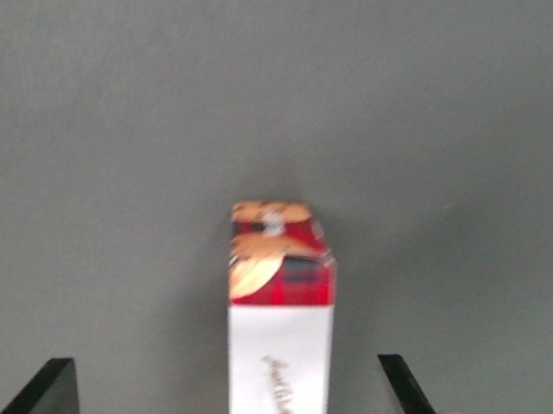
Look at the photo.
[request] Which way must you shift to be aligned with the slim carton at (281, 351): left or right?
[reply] right
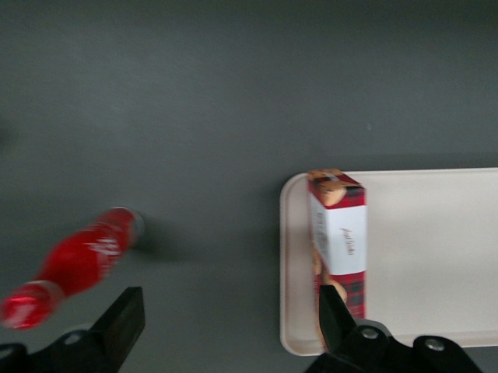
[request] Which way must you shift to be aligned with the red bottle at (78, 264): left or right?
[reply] left
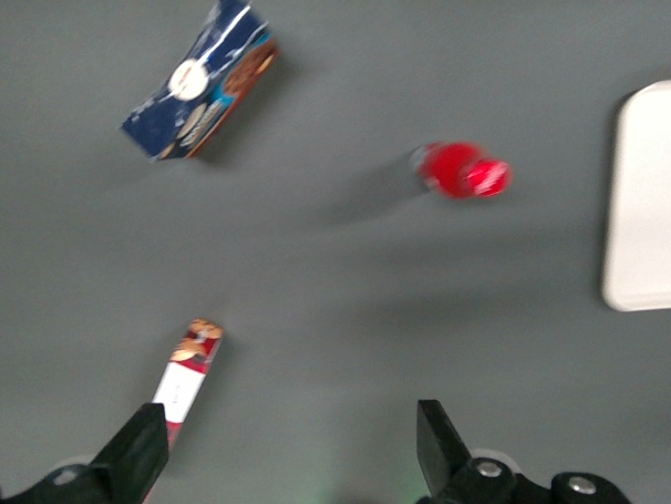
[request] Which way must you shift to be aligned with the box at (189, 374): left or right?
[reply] left
